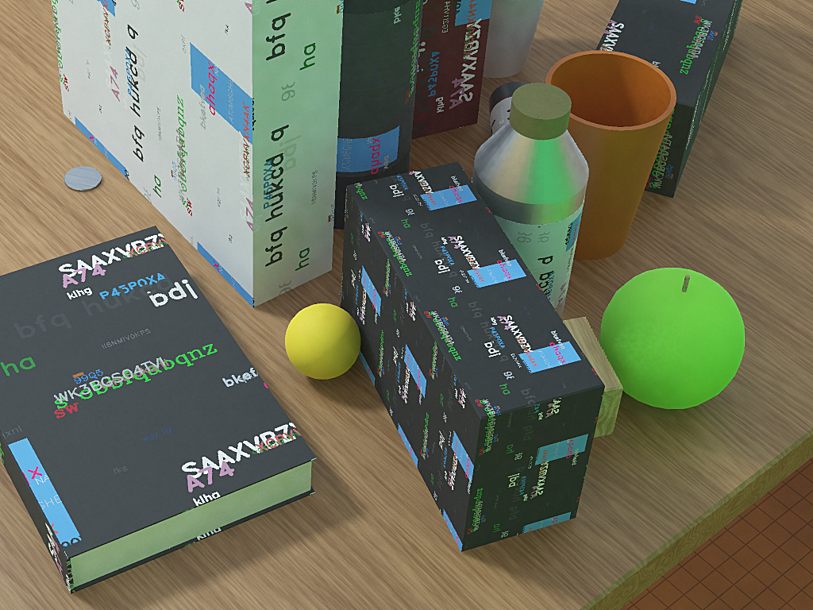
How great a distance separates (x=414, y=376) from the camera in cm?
78.0

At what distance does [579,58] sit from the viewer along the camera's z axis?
0.896 metres

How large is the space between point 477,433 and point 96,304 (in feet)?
0.782

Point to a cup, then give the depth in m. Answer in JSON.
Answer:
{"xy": [613, 149], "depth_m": 0.860}

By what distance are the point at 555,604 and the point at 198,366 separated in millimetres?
215

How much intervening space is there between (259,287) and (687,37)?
1.014 ft

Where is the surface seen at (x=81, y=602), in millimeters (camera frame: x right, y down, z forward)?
(-150, 137, 741)

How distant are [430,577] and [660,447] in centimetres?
14.9

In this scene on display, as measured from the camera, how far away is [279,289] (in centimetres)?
88.8

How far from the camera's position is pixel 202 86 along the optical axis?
2.694ft

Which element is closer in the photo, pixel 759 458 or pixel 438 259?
pixel 438 259

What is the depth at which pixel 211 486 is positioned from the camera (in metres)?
0.760

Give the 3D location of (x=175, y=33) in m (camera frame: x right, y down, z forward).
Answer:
(-0.119, -0.139, 0.822)

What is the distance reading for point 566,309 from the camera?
90.0 centimetres

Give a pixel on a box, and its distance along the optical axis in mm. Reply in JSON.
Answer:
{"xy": [468, 355], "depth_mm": 733}

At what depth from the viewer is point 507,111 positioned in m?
0.974

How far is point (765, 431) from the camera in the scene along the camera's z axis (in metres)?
0.844

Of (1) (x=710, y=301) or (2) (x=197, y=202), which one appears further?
(2) (x=197, y=202)
